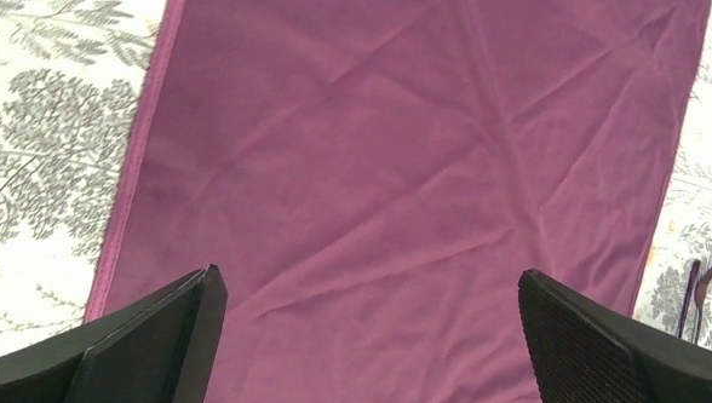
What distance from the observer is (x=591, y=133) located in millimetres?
441

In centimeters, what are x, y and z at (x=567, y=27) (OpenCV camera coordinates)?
(16.9, -13.9, 40.9)

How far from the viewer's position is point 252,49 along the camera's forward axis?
0.29 m

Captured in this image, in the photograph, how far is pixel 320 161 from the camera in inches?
12.54

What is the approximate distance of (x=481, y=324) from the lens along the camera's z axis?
0.40 metres

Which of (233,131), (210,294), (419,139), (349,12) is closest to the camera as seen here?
(210,294)

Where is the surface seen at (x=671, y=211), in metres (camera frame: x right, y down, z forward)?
(0.326, 0.010, 0.522)

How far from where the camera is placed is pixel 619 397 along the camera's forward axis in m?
0.08

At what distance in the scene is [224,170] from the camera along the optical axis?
29.0 cm

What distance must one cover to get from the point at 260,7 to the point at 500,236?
9.50 inches

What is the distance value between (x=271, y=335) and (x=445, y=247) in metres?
0.14

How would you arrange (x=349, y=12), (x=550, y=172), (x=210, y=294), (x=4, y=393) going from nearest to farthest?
(x=4, y=393), (x=210, y=294), (x=349, y=12), (x=550, y=172)

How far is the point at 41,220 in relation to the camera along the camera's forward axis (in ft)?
0.82

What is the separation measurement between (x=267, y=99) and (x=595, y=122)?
0.29 meters

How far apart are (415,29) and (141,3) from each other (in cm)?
16.6

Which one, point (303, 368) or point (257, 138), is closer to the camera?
point (257, 138)

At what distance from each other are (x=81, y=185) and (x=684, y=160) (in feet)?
1.78

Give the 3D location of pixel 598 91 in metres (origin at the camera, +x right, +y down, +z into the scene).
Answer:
(0.209, -0.095, 0.439)

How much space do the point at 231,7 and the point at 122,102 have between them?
0.08 metres

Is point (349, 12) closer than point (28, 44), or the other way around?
point (28, 44)

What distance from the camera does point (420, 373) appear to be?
380 mm

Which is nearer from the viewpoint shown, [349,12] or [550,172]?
[349,12]

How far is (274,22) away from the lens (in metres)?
0.29
